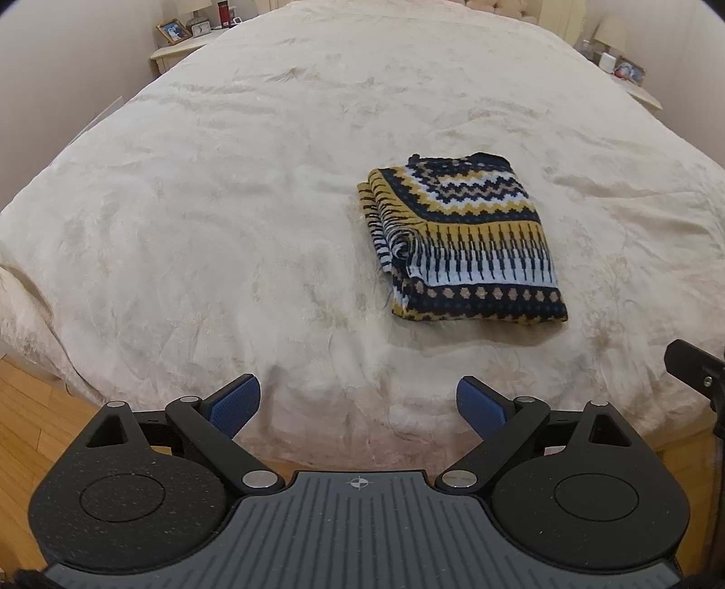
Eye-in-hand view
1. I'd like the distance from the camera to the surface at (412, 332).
I'd say 13.1 inches.
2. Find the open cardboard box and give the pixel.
I can't tell, because I don't see any open cardboard box.
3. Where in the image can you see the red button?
This image doesn't seem to have a red button in it.
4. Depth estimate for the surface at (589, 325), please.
That's 12.9 inches.
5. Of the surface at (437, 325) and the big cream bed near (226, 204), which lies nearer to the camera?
That's the surface at (437, 325).
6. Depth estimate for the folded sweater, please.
Maybe 13.6 inches.
